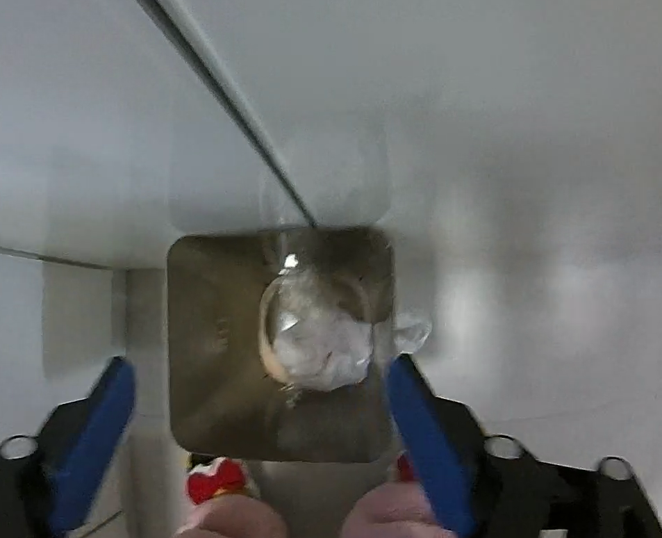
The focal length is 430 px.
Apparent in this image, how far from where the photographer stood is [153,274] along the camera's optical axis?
0.69 meters

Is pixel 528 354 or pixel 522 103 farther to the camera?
pixel 528 354

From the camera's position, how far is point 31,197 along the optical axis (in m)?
0.21

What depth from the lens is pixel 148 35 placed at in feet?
0.28

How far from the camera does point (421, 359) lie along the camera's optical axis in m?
0.66

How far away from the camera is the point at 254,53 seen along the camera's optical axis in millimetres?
100

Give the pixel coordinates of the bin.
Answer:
(217,342)

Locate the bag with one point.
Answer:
(328, 342)

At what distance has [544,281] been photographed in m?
0.65

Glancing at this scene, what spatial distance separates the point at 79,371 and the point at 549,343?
74.9cm

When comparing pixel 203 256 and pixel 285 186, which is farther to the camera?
pixel 203 256

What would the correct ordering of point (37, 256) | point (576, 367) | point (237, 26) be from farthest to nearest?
point (576, 367) → point (37, 256) → point (237, 26)

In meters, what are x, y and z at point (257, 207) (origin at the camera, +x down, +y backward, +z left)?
(-0.041, -0.277, 0.048)

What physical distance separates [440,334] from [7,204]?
1.987ft

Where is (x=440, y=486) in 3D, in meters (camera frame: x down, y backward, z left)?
(0.045, -0.080, -0.024)

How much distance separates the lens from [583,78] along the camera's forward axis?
0.355 feet

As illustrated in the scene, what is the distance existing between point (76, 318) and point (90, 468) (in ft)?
1.89

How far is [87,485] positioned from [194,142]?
13.3 centimetres

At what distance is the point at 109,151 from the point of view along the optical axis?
0.520 ft
